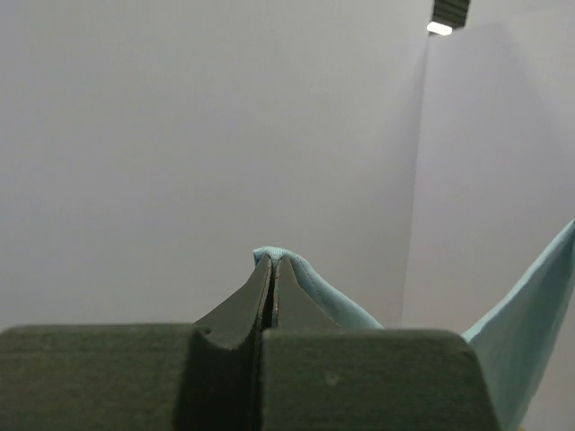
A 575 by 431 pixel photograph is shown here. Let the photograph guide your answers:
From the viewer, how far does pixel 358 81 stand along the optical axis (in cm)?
83.1

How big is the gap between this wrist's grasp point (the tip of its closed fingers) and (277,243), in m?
0.66

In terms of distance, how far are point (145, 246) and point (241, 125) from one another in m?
0.29

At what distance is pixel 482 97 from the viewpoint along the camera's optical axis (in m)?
0.84

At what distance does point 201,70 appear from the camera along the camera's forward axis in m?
0.63

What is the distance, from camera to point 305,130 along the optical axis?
0.78m

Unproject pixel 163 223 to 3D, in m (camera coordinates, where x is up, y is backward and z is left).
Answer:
(-0.006, -0.654, 0.236)

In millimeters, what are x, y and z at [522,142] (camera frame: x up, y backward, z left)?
(174, -783, -523)

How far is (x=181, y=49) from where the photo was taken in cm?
60.6

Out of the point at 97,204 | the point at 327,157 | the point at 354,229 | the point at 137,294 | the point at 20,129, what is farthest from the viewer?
the point at 354,229

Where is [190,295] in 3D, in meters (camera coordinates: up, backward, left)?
(-0.155, -0.716, 0.203)

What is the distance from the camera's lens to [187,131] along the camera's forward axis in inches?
25.28

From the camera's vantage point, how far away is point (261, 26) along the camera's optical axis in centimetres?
67.3

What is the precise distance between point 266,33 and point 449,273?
2.526ft

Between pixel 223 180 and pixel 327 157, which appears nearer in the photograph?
pixel 223 180

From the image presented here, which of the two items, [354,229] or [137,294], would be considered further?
[354,229]

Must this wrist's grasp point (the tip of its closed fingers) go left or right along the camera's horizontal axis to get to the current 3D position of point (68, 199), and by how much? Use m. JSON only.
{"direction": "left", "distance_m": 0.352}

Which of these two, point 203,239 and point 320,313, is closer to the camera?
point 320,313

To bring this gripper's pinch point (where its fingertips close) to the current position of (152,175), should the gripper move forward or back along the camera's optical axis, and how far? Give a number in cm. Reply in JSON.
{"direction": "forward", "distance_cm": 47.7}

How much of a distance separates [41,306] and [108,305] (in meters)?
0.10

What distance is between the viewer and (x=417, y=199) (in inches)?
40.66

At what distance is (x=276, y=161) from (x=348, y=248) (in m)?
0.33

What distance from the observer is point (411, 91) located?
936 mm

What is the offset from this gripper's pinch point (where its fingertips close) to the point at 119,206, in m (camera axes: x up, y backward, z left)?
(0.043, -0.458, 0.290)

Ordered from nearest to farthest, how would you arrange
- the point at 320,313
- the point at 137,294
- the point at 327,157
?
the point at 320,313, the point at 137,294, the point at 327,157

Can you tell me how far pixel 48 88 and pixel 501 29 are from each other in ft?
2.98

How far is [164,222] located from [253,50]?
0.37 metres
